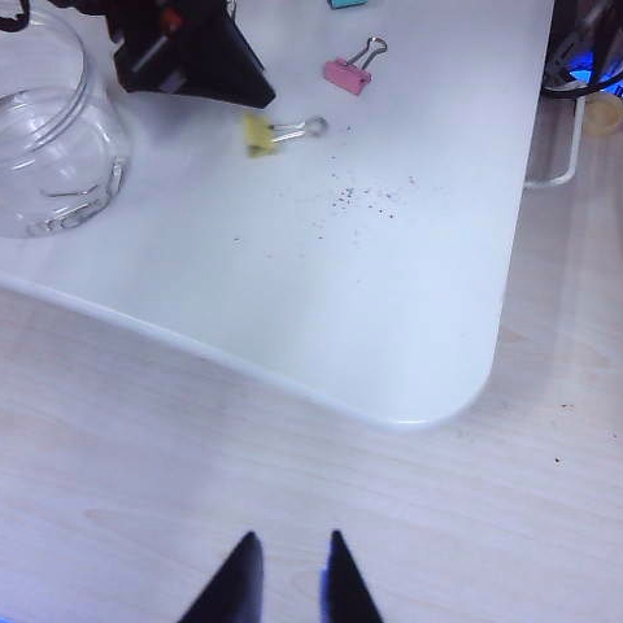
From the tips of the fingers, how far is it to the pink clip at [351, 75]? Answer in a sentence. Measured from the fingertips, the pink clip at [351, 75] is 324 millimeters away.
